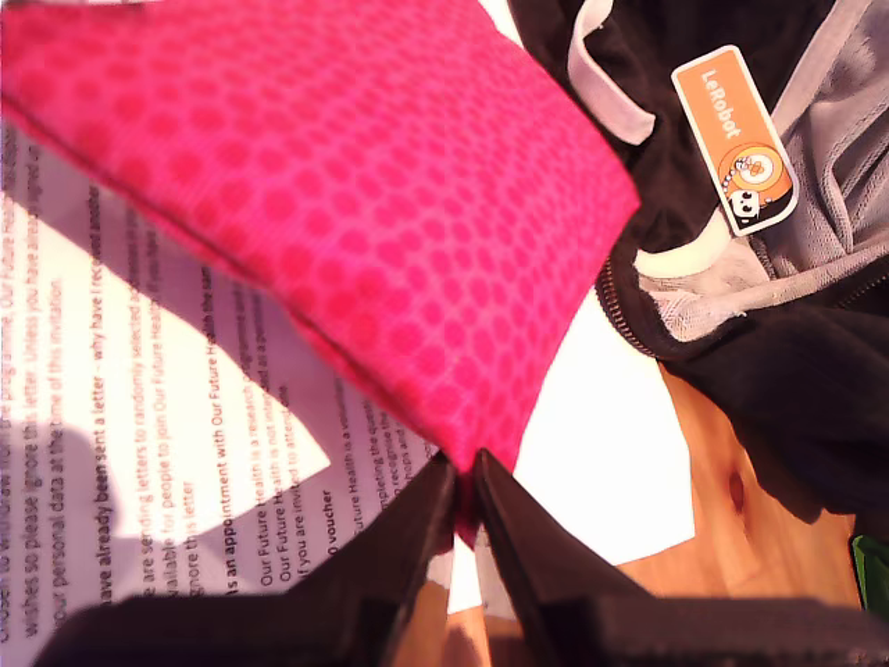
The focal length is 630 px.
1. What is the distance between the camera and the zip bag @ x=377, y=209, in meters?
Estimated at 0.127 meters.
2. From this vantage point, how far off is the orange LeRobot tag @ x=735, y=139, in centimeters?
Depth: 33.0 centimeters.
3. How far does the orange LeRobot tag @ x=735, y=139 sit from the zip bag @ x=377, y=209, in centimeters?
It comes to 27.1 centimeters.
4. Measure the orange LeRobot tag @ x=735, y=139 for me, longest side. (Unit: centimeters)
close to 9.9 centimeters
